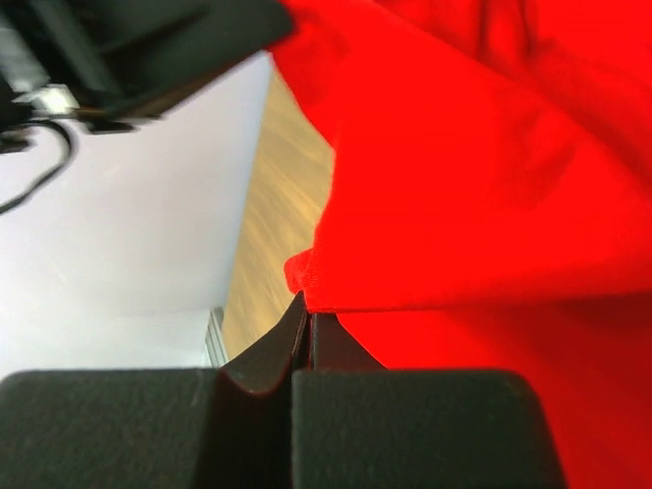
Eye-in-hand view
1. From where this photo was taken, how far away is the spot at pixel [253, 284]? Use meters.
Roughly 0.49 m
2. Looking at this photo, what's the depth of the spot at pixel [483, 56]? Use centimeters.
Roughly 18 cm
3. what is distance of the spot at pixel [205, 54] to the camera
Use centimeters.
Roughly 17 cm
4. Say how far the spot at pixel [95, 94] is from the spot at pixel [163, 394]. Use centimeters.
Roughly 16 cm
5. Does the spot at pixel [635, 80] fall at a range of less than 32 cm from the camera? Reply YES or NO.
YES
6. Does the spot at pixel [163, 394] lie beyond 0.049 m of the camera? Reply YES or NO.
NO
